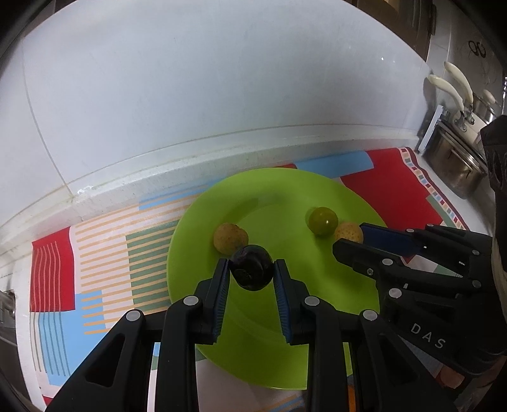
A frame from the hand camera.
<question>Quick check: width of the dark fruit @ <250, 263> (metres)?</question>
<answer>0.024 m</answer>
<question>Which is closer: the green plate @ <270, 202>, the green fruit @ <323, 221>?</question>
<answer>the green fruit</answer>
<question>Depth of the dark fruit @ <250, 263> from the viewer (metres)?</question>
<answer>0.106 m</answer>
